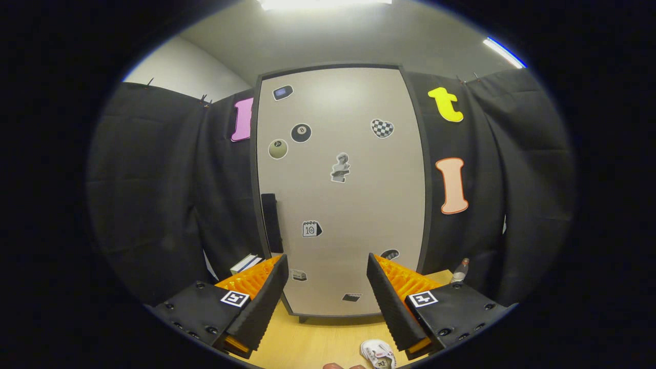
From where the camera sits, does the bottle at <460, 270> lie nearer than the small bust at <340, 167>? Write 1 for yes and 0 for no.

0

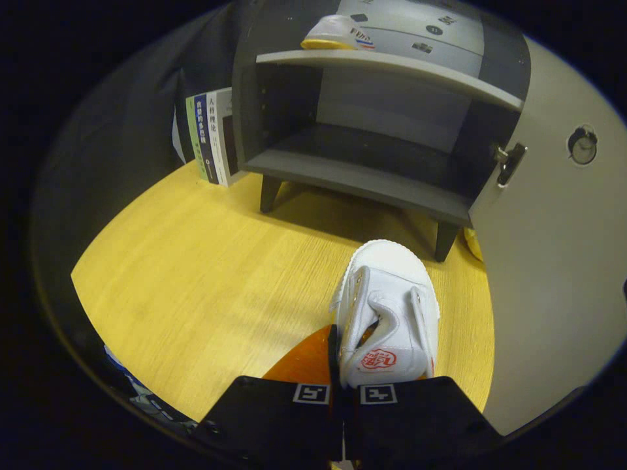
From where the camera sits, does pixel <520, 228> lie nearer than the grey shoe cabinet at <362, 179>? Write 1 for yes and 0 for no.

1

